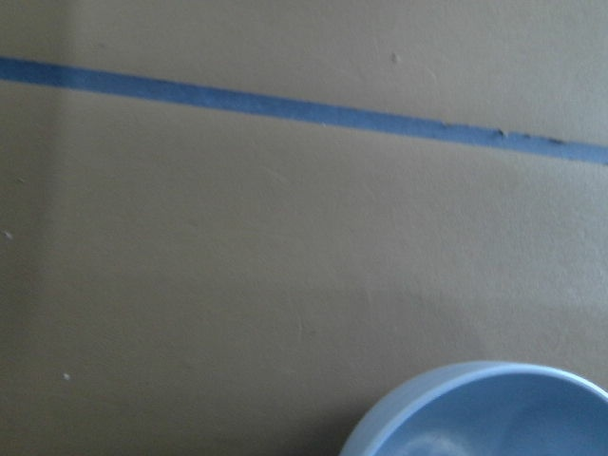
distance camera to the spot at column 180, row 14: 200 mm
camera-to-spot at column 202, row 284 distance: 197 mm
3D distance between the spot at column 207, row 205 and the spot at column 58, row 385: 98 mm
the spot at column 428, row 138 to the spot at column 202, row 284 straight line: 130 mm
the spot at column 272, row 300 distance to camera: 202 mm
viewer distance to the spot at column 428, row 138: 218 mm
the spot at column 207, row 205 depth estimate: 198 mm
